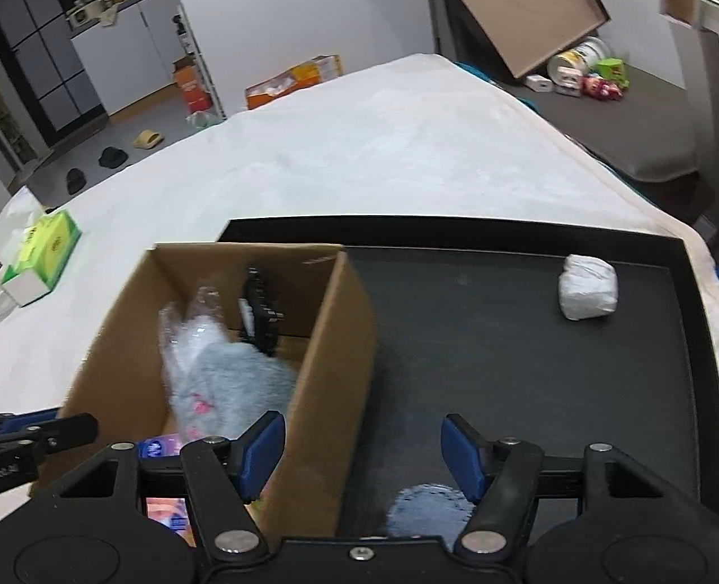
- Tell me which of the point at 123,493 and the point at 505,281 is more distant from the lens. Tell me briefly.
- It's the point at 505,281.
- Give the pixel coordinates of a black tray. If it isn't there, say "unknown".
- 688,399
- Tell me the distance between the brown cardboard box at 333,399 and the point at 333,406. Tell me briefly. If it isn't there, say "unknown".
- About 0.4 cm, straight-line.
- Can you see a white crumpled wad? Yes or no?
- yes
